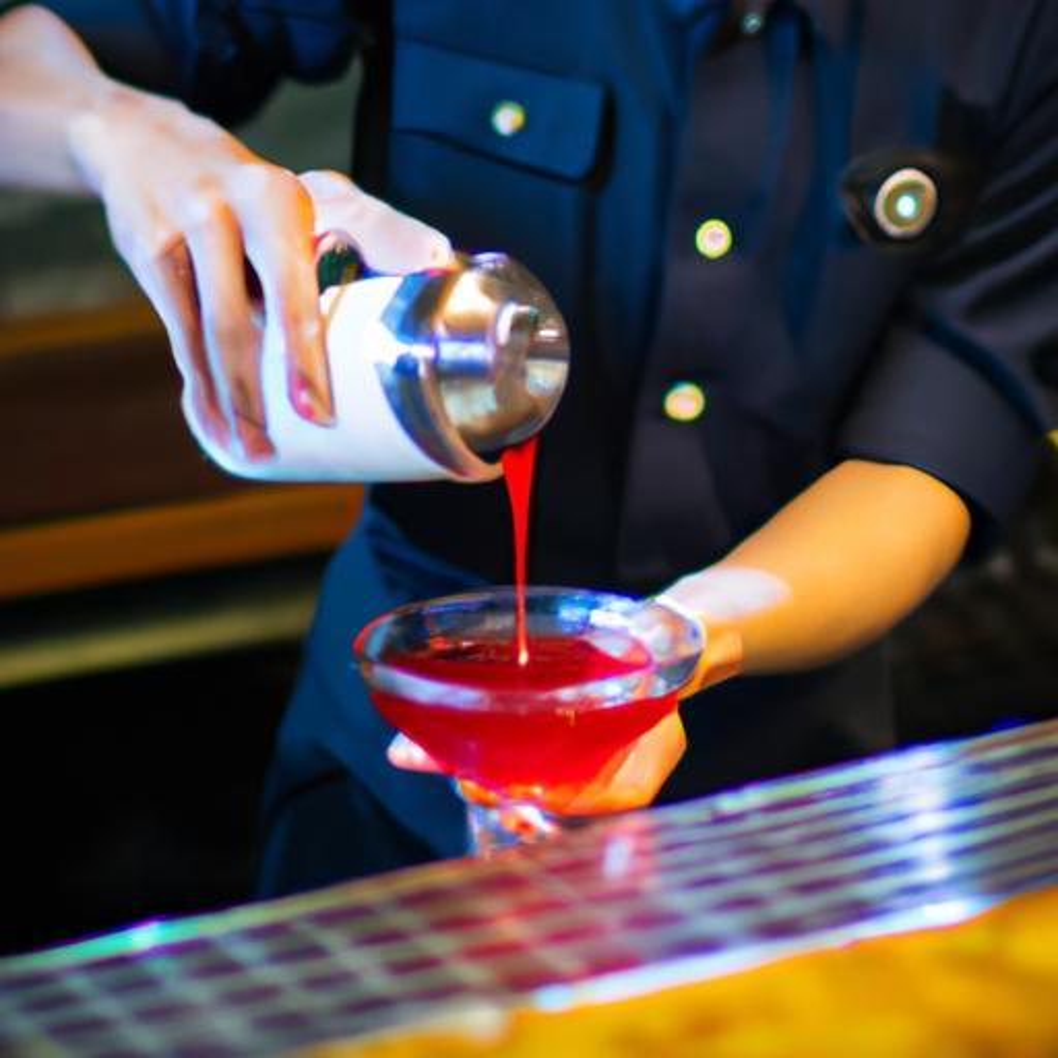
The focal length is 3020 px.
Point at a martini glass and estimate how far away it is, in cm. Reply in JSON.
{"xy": [527, 699], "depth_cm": 97.4}
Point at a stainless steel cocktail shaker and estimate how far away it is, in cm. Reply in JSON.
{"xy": [420, 375], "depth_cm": 95.2}
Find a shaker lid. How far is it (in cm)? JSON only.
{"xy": [476, 358], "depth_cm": 95.4}
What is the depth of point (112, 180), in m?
1.062
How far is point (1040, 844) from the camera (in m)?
0.841
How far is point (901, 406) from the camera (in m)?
1.187
